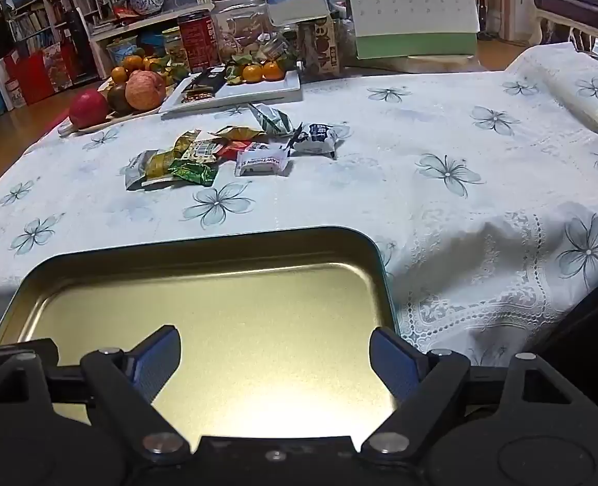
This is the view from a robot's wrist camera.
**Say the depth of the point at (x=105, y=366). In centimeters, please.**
7.6

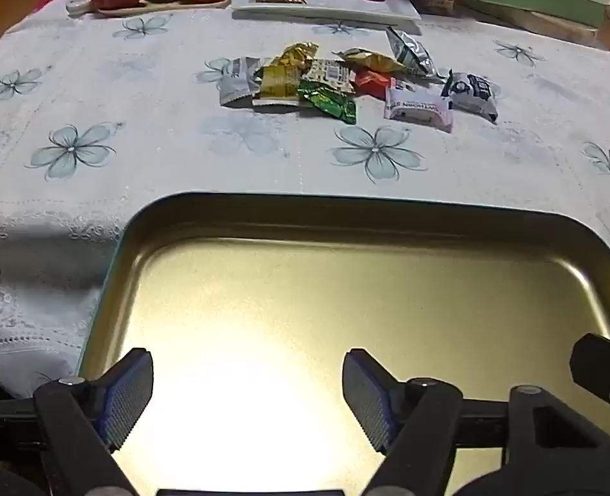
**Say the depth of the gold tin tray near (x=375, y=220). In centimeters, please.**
29.4

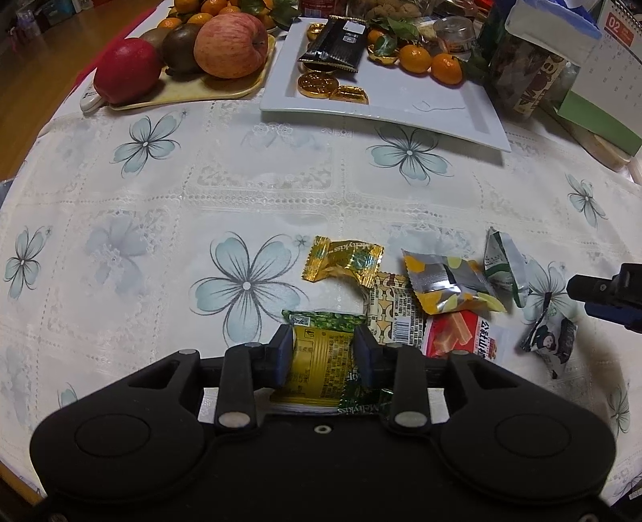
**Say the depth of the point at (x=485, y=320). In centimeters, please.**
19.4

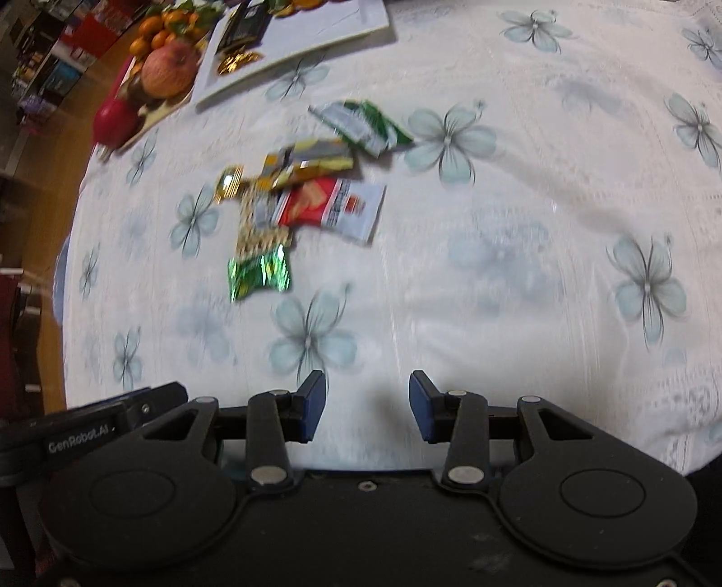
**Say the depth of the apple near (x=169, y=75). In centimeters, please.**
30.7

